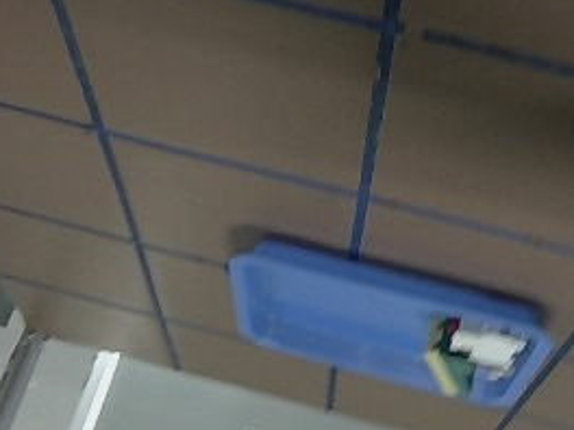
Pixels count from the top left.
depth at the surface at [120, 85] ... 81.0 centimeters.
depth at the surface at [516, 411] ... 124.4 centimeters.
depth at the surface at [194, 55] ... 74.5 centimeters.
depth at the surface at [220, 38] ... 71.7 centimeters.
